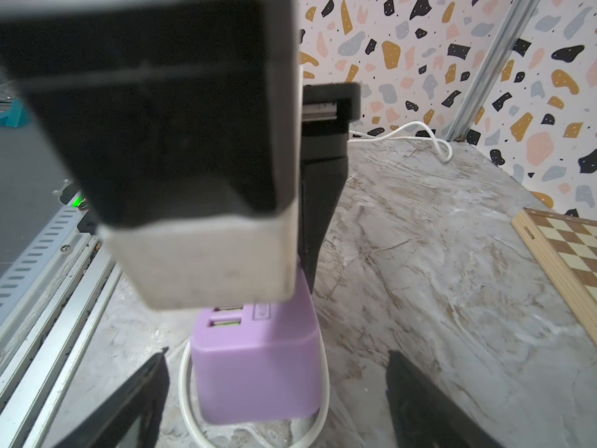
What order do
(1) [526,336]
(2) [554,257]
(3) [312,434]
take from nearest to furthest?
(3) [312,434] < (1) [526,336] < (2) [554,257]

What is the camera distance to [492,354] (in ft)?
0.930

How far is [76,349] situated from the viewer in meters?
0.224

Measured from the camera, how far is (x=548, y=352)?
294 mm

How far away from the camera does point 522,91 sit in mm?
591

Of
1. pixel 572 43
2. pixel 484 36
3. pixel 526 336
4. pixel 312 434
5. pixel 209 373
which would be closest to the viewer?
pixel 209 373

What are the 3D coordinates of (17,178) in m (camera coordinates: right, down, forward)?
(-0.471, -0.071, 0.377)

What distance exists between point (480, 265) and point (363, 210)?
0.175 metres

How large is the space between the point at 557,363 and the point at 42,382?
502mm

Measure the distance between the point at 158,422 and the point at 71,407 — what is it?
19.7 centimetres

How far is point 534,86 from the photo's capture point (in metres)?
0.567

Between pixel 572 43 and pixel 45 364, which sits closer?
pixel 45 364

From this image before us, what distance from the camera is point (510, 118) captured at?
619 mm

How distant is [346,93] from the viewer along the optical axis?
0.088 metres

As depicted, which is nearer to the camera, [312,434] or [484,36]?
[312,434]

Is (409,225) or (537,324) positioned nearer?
(537,324)

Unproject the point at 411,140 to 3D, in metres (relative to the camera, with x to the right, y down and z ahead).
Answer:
(0.285, -0.199, 0.665)

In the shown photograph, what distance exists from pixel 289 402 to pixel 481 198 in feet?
1.806

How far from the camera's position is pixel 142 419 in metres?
0.072

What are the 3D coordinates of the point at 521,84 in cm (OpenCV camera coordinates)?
(48.7, -28.6, 59.3)

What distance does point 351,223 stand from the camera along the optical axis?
406 millimetres

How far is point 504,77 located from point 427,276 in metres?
0.570

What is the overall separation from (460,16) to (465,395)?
69.9 centimetres
